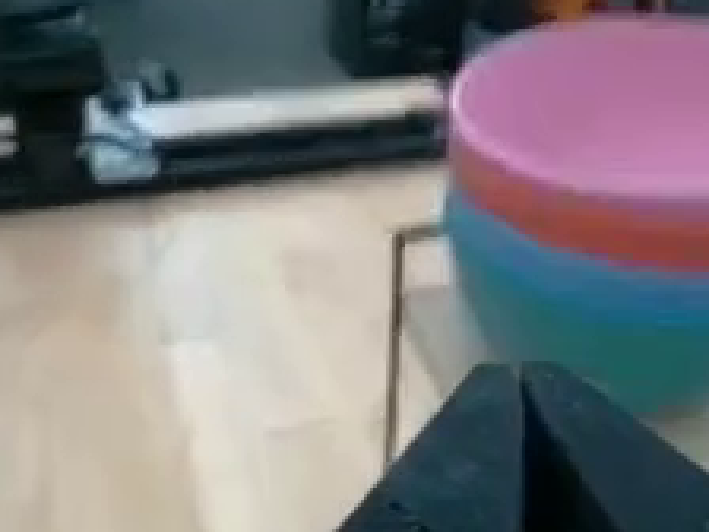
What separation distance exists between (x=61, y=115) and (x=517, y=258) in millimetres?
566

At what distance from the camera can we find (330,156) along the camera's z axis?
88.2 cm

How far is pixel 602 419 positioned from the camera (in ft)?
0.290

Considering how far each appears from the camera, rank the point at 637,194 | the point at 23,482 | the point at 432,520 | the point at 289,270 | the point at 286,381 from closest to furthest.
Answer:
the point at 432,520
the point at 637,194
the point at 23,482
the point at 286,381
the point at 289,270

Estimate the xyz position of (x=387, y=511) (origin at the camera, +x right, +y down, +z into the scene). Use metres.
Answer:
(0.002, 0.017, 0.072)

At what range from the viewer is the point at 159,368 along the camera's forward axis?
66.1cm

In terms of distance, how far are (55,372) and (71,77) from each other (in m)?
0.253

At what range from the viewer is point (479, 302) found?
0.377 meters

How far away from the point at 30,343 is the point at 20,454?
0.352ft

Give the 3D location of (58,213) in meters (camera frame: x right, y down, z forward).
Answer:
(-0.233, -0.042, 0.824)

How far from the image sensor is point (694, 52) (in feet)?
1.390

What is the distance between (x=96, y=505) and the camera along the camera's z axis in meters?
0.563

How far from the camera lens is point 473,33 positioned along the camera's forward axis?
10.310ft

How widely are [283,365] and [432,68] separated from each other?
8.523 ft

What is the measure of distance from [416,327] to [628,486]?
0.382 meters

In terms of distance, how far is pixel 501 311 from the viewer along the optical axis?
369 mm

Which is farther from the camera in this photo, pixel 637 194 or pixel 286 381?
pixel 286 381

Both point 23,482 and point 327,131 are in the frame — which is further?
point 327,131

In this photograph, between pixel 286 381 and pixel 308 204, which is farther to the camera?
pixel 308 204

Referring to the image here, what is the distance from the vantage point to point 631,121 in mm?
435

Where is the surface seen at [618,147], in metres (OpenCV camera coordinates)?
(0.115, -0.052, 0.436)

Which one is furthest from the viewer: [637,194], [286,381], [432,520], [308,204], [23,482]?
[308,204]

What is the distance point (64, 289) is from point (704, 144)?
0.475m
